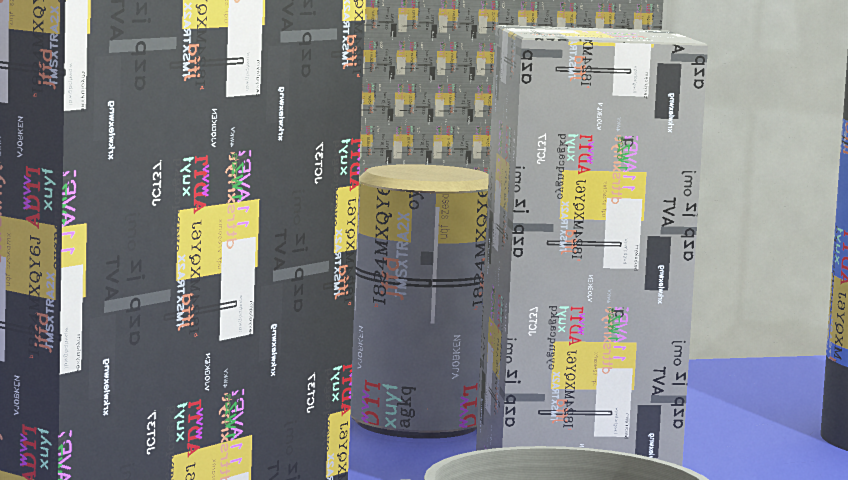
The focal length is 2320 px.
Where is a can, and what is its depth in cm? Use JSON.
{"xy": [418, 300], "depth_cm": 107.4}
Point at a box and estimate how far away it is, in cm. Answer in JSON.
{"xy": [591, 239], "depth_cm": 95.2}
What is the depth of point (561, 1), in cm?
413.3
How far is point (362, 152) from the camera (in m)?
4.066
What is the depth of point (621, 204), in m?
0.951
